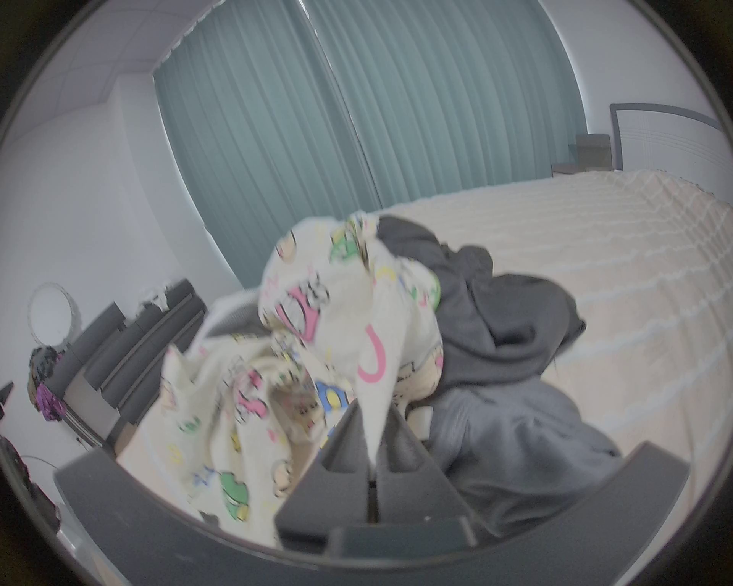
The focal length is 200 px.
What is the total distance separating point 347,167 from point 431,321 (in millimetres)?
1404

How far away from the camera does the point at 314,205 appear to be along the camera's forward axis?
1.414m

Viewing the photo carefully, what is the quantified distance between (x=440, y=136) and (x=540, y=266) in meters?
1.222

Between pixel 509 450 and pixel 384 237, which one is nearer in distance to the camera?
pixel 509 450

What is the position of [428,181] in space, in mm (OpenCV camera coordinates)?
(415, -746, 1184)

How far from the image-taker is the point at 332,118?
1.014 m

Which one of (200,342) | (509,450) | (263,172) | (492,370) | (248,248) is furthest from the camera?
(248,248)

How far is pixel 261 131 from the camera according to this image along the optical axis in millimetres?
1107

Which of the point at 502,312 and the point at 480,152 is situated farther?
the point at 480,152

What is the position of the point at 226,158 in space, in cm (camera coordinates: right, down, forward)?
(-116.8, -112.3, 123.8)

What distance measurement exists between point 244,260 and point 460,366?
218.1 cm

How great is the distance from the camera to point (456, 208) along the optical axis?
0.645 metres

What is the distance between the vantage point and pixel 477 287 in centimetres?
17.3

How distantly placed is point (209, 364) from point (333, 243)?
0.152 meters

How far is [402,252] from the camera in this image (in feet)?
0.703

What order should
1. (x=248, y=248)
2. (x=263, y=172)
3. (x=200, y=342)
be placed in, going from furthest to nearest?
(x=248, y=248)
(x=263, y=172)
(x=200, y=342)

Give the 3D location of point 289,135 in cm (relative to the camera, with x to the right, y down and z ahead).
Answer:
(-54.6, -112.2, 112.0)

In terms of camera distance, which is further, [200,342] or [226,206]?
[226,206]

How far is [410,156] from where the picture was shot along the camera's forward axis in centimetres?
111.0

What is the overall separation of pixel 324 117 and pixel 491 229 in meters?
1.322

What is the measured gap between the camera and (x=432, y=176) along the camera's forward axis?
1.159 meters

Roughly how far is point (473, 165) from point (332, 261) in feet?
4.721

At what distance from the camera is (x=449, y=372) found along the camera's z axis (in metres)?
0.116
